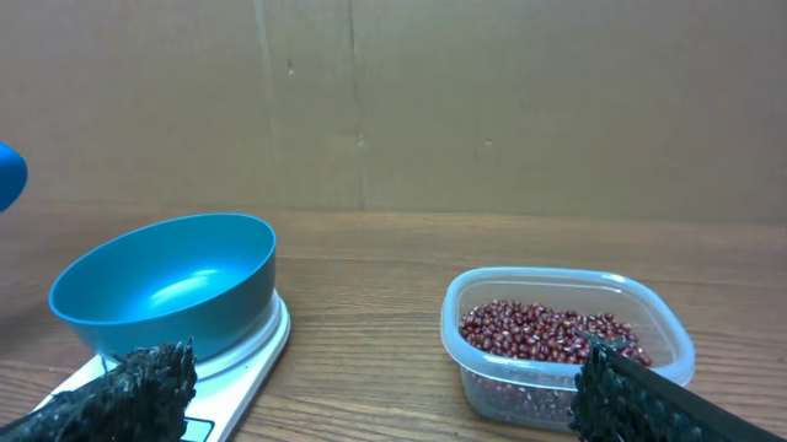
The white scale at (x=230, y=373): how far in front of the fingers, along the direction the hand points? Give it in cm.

16.3 centimetres

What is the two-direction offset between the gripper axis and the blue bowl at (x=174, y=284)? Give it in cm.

left: 21.5 centimetres / down: 14.9 centimetres

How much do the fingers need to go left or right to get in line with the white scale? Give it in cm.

left: 12.8 centimetres

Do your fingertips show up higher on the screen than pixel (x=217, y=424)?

yes

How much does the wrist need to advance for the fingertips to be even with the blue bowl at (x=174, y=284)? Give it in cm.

25.5 centimetres

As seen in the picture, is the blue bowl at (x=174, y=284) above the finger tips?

yes

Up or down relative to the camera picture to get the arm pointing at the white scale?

down

